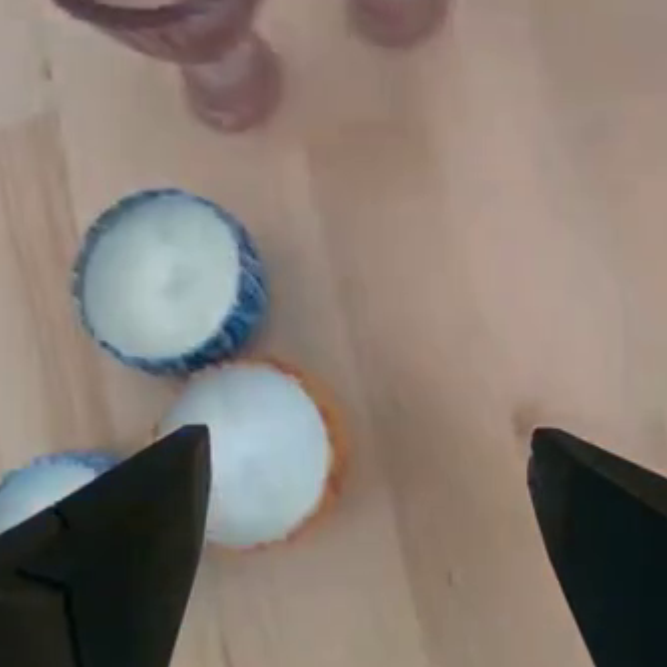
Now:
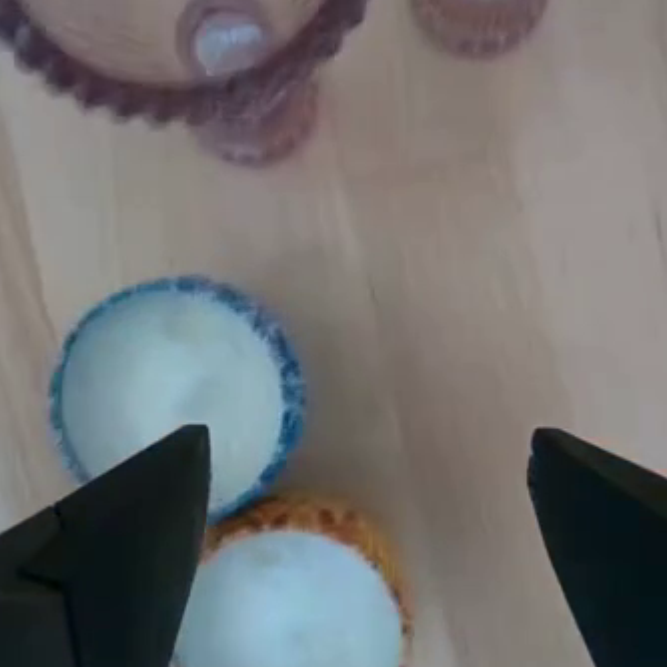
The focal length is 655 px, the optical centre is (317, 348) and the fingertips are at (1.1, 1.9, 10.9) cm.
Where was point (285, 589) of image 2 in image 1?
[242, 426]
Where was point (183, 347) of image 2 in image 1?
[170, 238]
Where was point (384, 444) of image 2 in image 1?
[330, 338]
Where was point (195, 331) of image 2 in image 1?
[180, 228]
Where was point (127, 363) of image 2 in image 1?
[131, 252]
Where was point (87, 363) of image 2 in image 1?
[103, 252]
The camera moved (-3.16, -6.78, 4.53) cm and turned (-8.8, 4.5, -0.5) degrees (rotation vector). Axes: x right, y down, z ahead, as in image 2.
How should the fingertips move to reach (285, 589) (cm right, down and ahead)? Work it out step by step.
Match in image 1: (242, 426)
Lens distortion: small
Without the rotation = (242, 426) rotated by (8.8, -4.5, 0.5) degrees = (190, 324)
Shift in y = 324 - 589 = -265 px
Pixels from centre = 324 - 348 = -24 px
Depth = (focal length * move down - pixels from centre * move ahead) / shift = (655 * (-6.78) - (-24) * 4.53) / (-265) = (-4440.9 - (-108.72)) / (-265) = -4332.18 / (-265) = 16.3 cm
Right of the camera = (x - centre x) * depth / focal length = (285 - 317) * 16.3 / 655 = -0.8 cm
Down from the camera = (y - centre y) * depth / focal length = (589 - 348) * 16.3 / 655 = 6.0 cm
Offset = (right, down, depth) - fingertips = (-0.8, 6.0, 16.3) - (1.1, 1.9, 10.9) = (-1.9, 4.1, 5.4) cm
If I closed now, would that point be between the fingertips? no
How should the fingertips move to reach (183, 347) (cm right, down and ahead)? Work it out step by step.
Match in image 1: (170, 238)
Lens distortion: small
Without the rotation = (170, 238) rotated by (8.8, -4.5, 0.5) degrees = (109, 126)
Shift in y = 126 - 347 = -221 px
Pixels from centre = 126 - 348 = -222 px
Depth = (focal length * move down - pixels from centre * move ahead) / shift = (655 * (-6.78) - (-222) * 4.53) / (-221) = (-4440.9 - (-1005.66)) / (-221) = -3435.24 / (-221) = 15.5 cm
Right of the camera = (x - centre x) * depth / focal length = (183 - 317) * 15.5 / 655 = -3.2 cm
Down from the camera = (y - centre y) * depth / focal length = (347 - 348) * 15.5 / 655 = 0.0 cm
Offset = (right, down, depth) - fingertips = (-3.2, 0.0, 15.5) - (1.1, 1.9, 10.9) = (-4.3, -1.9, 4.6) cm
If I closed now, would that point be between the fingertips? no
